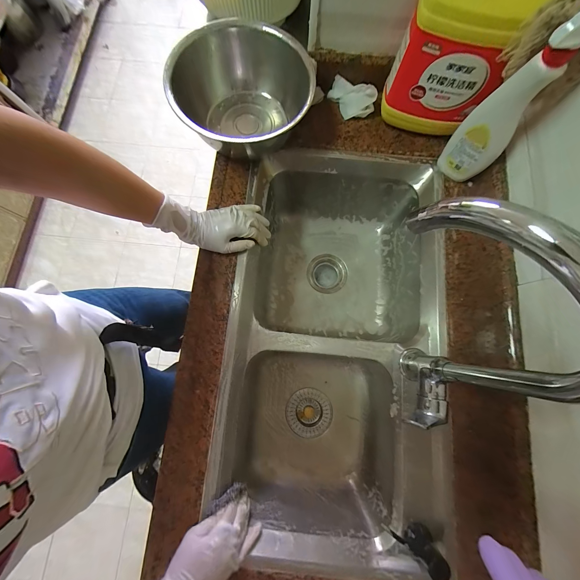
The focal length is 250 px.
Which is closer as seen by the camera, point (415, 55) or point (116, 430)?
point (116, 430)

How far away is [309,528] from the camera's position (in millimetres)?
426

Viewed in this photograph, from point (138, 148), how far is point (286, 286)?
5.261 feet

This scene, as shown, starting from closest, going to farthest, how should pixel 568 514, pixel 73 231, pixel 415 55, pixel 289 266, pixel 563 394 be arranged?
pixel 563 394, pixel 568 514, pixel 415 55, pixel 289 266, pixel 73 231

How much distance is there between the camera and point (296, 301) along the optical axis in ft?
2.21

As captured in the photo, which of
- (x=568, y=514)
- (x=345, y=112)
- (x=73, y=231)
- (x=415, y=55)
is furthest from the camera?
(x=73, y=231)

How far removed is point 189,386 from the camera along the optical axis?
1.430 ft

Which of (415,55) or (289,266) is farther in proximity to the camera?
(289,266)

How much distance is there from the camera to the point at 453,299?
1.543 ft

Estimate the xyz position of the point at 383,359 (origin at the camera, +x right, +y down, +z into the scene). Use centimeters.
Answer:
(17.6, 13.2, 47.6)

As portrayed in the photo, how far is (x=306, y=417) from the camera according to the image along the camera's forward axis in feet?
2.01

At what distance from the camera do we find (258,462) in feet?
1.81

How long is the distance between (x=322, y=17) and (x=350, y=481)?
916 mm

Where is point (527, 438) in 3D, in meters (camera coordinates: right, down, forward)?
(0.345, 0.216, 0.366)

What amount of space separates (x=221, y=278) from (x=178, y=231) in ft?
0.36

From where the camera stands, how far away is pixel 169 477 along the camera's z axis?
40.8 centimetres

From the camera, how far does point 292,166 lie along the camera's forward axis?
21.77 inches

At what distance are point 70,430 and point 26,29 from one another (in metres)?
2.83

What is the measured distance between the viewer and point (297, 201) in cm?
66.0

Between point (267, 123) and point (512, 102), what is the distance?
1.407 ft

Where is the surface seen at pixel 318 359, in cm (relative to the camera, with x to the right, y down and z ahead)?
(6.8, 16.6, 60.5)

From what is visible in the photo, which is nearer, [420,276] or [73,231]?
[420,276]

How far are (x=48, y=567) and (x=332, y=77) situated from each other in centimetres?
202.6
